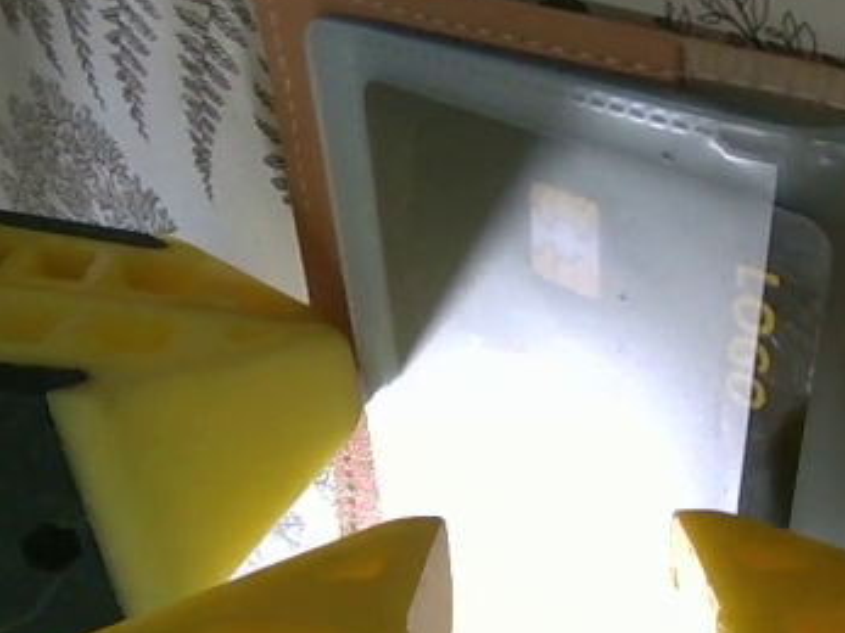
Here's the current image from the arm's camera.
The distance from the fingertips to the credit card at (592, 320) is 2.5 cm.
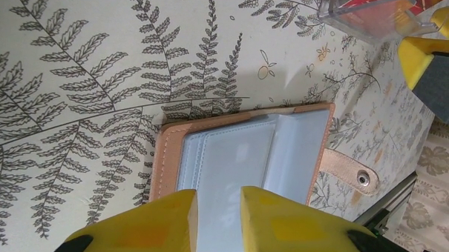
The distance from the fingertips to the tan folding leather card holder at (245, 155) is 6.4 cm.
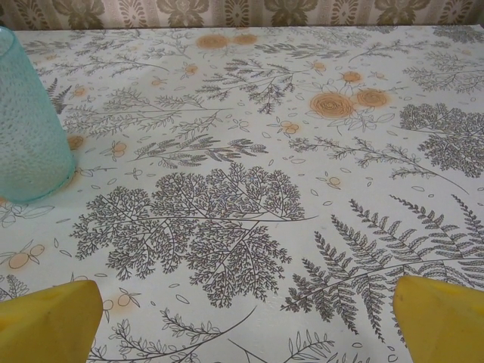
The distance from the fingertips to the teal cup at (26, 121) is 16.7 cm.
